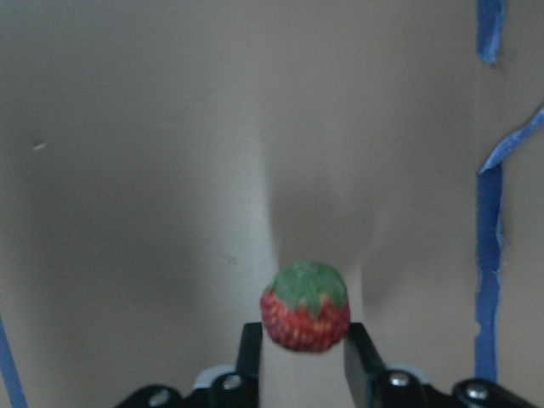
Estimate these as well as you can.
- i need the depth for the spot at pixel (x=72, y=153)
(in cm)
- Around 17 cm.
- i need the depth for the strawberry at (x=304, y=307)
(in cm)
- Around 14 cm.
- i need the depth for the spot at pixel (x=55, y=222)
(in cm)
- Around 18 cm.
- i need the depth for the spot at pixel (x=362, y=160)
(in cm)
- Around 16 cm.
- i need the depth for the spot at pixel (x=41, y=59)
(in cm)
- Around 16 cm.
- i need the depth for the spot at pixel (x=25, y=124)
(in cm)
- Around 17 cm.
